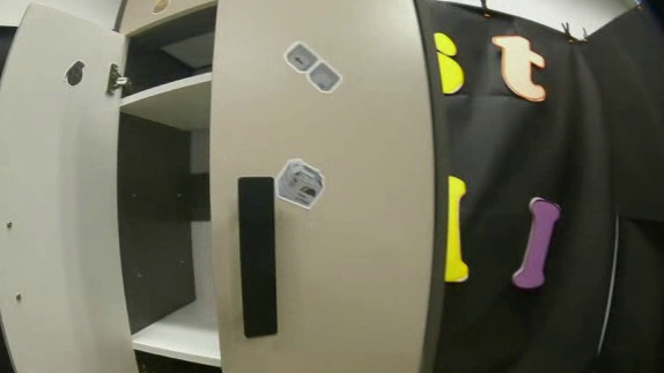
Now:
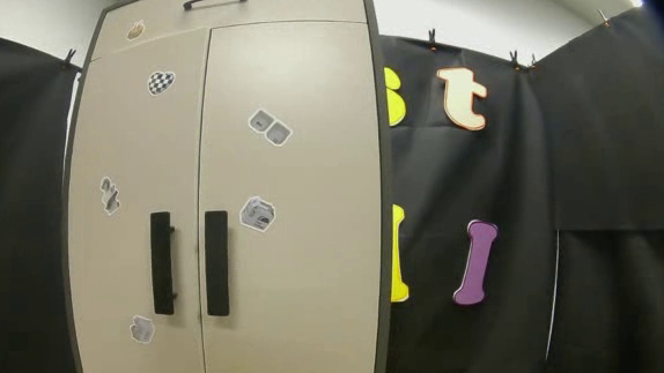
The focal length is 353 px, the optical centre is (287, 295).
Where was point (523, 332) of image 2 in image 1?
[579, 320]
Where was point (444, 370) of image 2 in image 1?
[497, 358]
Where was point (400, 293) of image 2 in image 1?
[458, 273]
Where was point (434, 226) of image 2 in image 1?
[496, 203]
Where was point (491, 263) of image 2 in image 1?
[552, 246]
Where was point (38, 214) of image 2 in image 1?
hidden
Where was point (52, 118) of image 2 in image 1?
hidden
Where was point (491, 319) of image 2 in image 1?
[548, 305]
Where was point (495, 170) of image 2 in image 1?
[557, 145]
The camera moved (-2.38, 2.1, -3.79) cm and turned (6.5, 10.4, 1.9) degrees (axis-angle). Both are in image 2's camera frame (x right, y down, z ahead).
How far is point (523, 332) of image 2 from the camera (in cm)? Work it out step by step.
Same point in image 1: (579, 320)
Lens distortion: too large to triangulate
Depth by eye ≈ 101.8 cm
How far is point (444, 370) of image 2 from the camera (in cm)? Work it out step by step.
Same point in image 1: (497, 358)
Lens distortion: too large to triangulate
Depth by eye ≈ 108.2 cm
